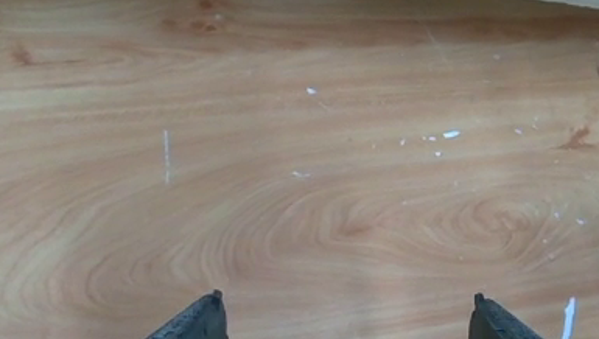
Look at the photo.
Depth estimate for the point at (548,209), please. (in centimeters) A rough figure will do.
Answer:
32
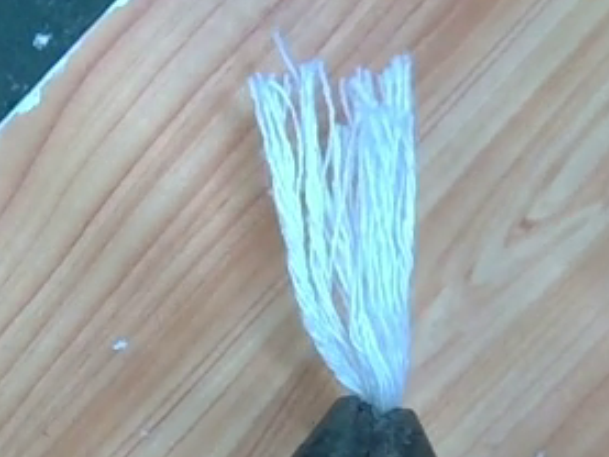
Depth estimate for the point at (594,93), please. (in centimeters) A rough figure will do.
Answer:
18
